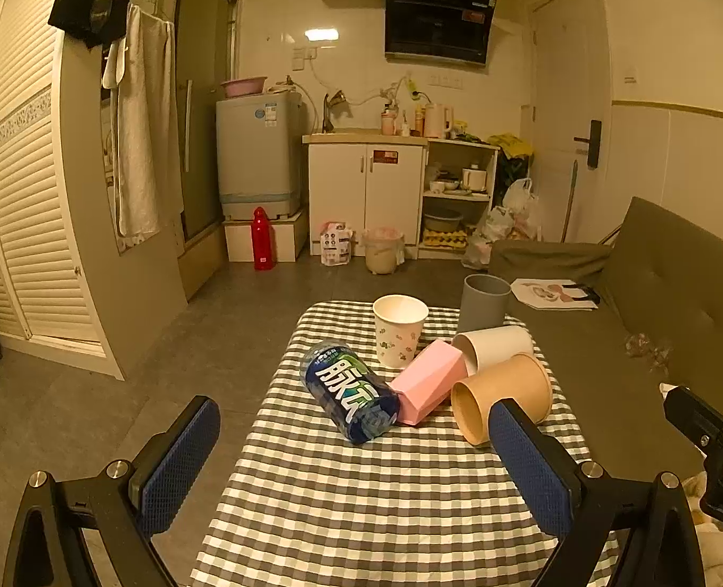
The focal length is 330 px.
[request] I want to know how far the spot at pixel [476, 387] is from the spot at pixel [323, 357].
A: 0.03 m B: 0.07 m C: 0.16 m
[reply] C: 0.16 m
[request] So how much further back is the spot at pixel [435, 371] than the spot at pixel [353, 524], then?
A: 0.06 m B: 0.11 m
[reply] B: 0.11 m
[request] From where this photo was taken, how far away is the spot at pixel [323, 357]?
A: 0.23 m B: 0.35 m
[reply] B: 0.35 m
